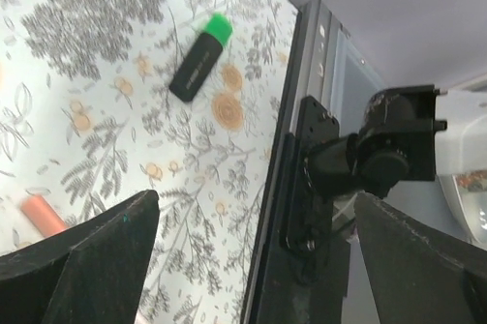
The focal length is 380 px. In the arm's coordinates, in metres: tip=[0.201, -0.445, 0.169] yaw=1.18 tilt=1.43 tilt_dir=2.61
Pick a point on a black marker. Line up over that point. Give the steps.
Black marker: pixel (190, 76)
Going straight down, the gripper lands at: (97, 258)
Gap right in the image: about 0.039 m
Gap up in the image: about 0.157 m
Image right, in the arm's axes = (cos(yaw), sin(yaw)) = (cos(1.18), sin(1.18)) = (0.381, 0.925)
Image up, in the arm's axes = (-sin(yaw), cos(yaw)) = (-0.925, 0.381)
Move = gap right * image right + gap up * image up = 0.039 * (0.381, 0.925) + 0.157 * (-0.925, 0.381) = (-0.130, 0.096) m
Goal = tip + move = (0.201, -0.445) + (-0.130, 0.096) = (0.071, -0.349) m
Distance to move = sqrt((-0.130)^2 + 0.096^2) = 0.162 m
Lined up before moving (within 0.02 m)? 0.162 >= 0.02, so no
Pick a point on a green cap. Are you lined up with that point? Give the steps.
Green cap: pixel (215, 27)
Going straight down, the gripper lands at: (97, 258)
Gap right in the image: about 0.055 m
Gap up in the image: about 0.223 m
Image right, in the arm's axes = (cos(yaw), sin(yaw)) = (cos(1.18), sin(1.18)) = (0.381, 0.925)
Image up, in the arm's axes = (-sin(yaw), cos(yaw)) = (-0.925, 0.381)
Move = gap right * image right + gap up * image up = 0.055 * (0.381, 0.925) + 0.223 * (-0.925, 0.381) = (-0.185, 0.136) m
Goal = tip + move = (0.201, -0.445) + (-0.185, 0.136) = (0.016, -0.309) m
Distance to move = sqrt((-0.185)^2 + 0.136^2) = 0.230 m
Lined up (within 0.02 m)? 0.230 >= 0.02, so no
